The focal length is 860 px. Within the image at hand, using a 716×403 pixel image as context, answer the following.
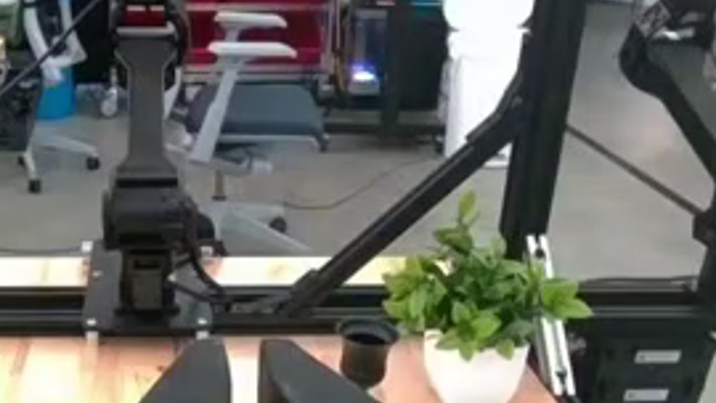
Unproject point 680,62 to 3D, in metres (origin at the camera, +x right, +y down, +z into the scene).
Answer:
(0.331, -0.146, 1.011)

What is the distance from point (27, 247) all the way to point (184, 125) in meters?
0.845

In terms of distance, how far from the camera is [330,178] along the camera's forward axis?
13.087 ft

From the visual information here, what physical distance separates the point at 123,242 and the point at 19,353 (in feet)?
0.479

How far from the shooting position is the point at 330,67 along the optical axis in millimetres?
4427

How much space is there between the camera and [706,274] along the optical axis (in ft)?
3.259

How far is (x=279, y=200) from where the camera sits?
3704 mm

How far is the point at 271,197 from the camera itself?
3692 mm

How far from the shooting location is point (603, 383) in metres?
0.953

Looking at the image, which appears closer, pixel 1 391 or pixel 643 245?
pixel 1 391

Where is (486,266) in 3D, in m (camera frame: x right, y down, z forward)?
(0.098, 0.053, 0.728)

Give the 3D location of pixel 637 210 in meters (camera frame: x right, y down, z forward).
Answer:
(1.134, 0.046, 3.935)

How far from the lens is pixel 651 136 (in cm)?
490.8

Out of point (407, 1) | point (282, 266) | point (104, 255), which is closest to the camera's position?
point (104, 255)

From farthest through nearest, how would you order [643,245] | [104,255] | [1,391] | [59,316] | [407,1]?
[407,1]
[643,245]
[104,255]
[59,316]
[1,391]

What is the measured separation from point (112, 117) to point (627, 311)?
12.834ft

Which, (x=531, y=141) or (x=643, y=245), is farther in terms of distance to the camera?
(x=643, y=245)

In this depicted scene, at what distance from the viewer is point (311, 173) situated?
404.5cm

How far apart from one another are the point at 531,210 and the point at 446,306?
193 millimetres

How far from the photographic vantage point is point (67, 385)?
2.381ft

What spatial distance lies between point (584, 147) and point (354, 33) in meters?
1.328

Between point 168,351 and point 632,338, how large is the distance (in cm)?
47.6

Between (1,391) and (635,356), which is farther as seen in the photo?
(635,356)
